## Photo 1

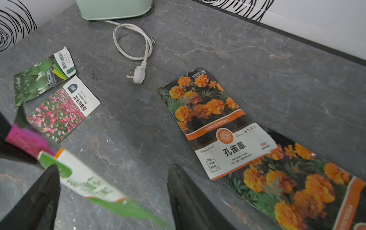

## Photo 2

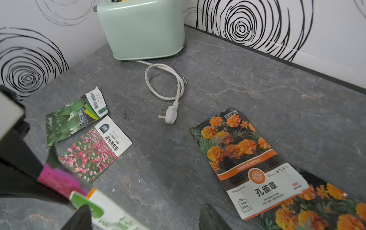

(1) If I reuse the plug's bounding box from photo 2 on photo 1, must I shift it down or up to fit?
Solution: Up
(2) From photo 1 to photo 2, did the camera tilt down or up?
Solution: Up
